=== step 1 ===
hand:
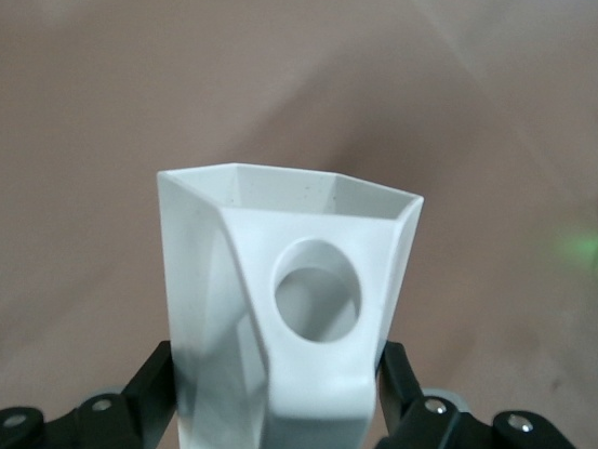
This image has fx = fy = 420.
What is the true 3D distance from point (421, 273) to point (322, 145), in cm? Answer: About 25.5 cm apart.
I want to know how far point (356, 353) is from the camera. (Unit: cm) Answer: 11.7 cm from the camera.
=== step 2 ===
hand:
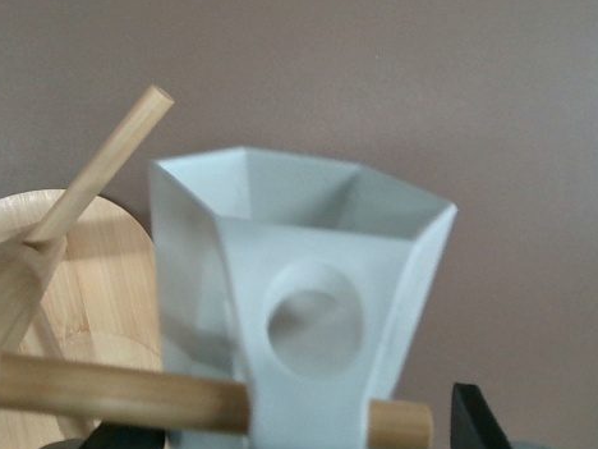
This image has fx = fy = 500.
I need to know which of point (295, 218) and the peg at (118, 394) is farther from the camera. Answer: I think point (295, 218).
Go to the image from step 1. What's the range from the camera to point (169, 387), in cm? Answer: Point (169, 387) sits about 14.4 cm away.
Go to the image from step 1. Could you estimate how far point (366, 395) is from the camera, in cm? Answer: Depth: 11.3 cm.
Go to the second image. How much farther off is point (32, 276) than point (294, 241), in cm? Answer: 4.6 cm, approximately.
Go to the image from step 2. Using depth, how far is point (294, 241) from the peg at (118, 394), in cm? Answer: That's roughly 4.4 cm.
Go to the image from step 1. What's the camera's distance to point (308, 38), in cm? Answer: Looks like 64.1 cm.
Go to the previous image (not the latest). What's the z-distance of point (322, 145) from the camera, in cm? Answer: About 63.1 cm from the camera.
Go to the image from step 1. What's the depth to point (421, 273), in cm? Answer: Close to 66.5 cm.
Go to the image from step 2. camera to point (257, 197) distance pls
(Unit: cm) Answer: 17.4 cm from the camera.
